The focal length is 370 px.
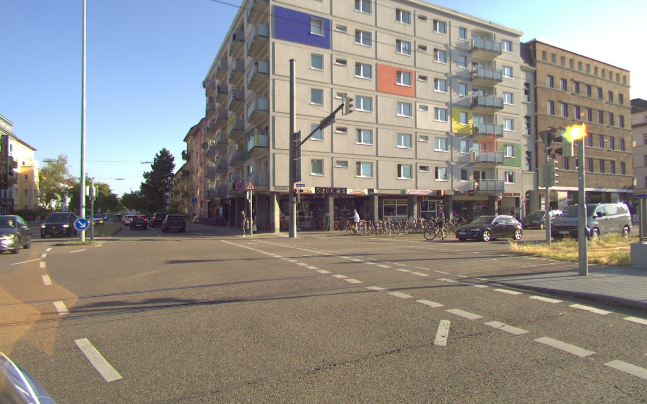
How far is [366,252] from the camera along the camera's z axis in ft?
45.0

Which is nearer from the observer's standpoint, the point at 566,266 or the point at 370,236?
the point at 566,266

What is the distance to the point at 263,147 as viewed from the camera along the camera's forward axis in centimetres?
2802

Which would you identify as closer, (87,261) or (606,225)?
(87,261)

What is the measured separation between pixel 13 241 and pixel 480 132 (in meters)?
37.2

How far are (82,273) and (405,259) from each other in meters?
8.80

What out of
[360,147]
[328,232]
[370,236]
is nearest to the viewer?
[370,236]

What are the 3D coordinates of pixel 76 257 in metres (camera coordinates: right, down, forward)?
(-8.24, 1.80, 12.20)

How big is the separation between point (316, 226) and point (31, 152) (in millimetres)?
78820

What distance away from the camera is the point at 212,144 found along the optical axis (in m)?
51.1

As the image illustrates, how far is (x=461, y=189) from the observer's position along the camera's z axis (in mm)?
36728

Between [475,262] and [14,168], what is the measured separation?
269 feet

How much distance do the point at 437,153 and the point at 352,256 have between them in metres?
26.2

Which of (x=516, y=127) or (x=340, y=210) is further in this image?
(x=516, y=127)

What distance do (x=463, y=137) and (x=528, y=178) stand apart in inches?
417

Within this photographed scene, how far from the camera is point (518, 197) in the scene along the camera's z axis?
4075 centimetres

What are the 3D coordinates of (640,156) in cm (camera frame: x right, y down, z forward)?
(5142, -720, 6060)

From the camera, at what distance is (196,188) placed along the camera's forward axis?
214 ft

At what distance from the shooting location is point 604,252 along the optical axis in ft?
40.5

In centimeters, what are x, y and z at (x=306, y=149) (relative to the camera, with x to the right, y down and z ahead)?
(-139, -404, 2924)

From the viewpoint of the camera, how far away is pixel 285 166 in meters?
28.4

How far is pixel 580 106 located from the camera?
4597 centimetres

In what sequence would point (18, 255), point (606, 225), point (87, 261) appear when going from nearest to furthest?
point (87, 261)
point (18, 255)
point (606, 225)
